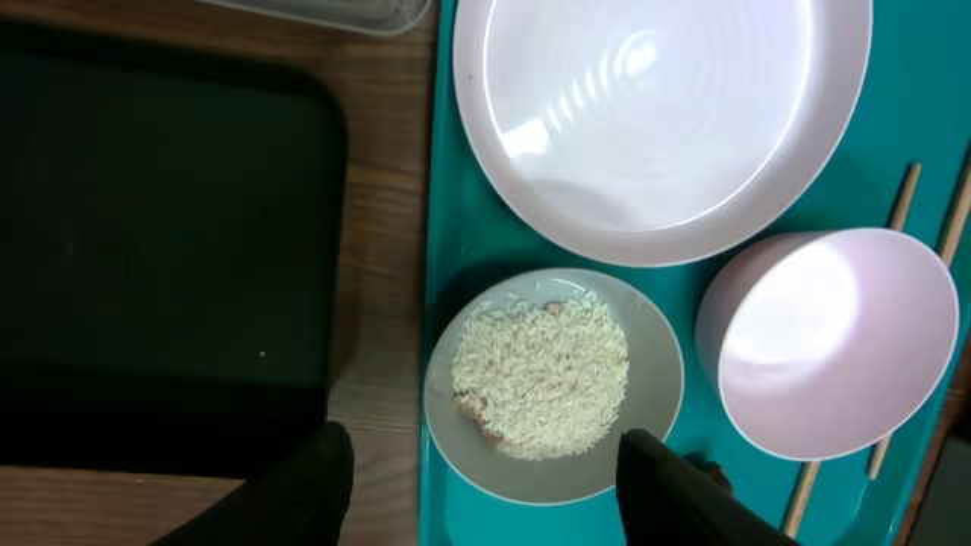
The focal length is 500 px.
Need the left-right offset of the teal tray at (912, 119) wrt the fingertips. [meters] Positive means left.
-0.221
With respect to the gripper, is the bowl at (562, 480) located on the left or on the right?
right
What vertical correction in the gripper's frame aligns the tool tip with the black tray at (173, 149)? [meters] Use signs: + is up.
0.025
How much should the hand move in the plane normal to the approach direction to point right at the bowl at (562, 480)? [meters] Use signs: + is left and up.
(-0.039, -0.131)
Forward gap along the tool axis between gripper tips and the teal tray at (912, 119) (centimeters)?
19.2
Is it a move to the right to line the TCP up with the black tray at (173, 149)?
Nope
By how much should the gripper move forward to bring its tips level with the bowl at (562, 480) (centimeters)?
10.7
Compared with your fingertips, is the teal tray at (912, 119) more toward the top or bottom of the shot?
Top
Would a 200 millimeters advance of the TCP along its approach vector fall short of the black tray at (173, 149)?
Nope
